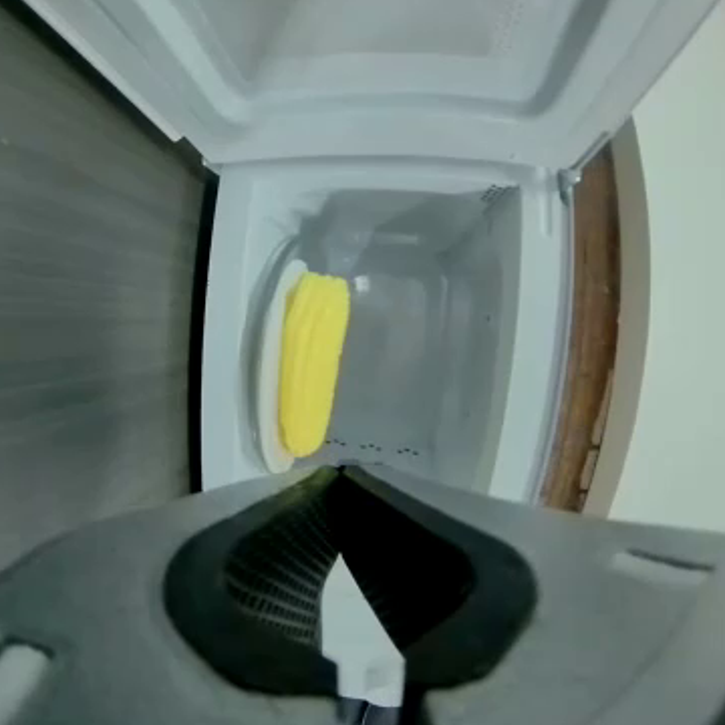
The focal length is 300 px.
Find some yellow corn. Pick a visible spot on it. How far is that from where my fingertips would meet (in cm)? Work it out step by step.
Where the fingertips would meet: pixel (362, 464), depth ≈ 11.0 cm
Yellow corn: pixel (317, 309), depth ≈ 23.3 cm
Ahead = object depth − fingertip depth = 23.3 − 11.0 = 12.3 cm
Right of the fingertips ≈ -2.7 cm
Down from the fingertips ≈ -6.6 cm
Distance = √(ahead² + right² + down²) = √(12.3² + (-2.7)² + (-6.6)²) = 14.2 cm
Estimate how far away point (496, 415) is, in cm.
18.0
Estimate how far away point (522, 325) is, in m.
0.167
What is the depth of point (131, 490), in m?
0.155
